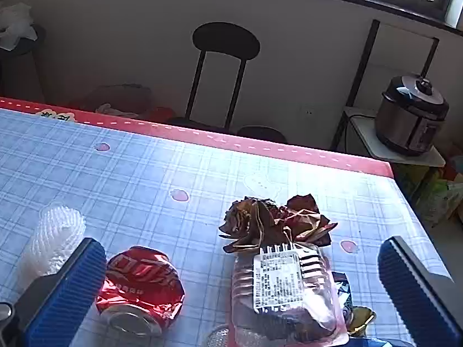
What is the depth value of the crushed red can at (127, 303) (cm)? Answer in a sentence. From the viewpoint of this photo, the crushed red can at (127, 303) is 32.9 cm away.
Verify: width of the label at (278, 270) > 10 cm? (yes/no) no
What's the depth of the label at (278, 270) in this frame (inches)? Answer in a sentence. The label at (278, 270) sits 14.0 in from the camera.
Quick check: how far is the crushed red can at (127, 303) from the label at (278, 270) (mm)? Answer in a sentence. The real-world distance between the crushed red can at (127, 303) and the label at (278, 270) is approximately 170 mm.
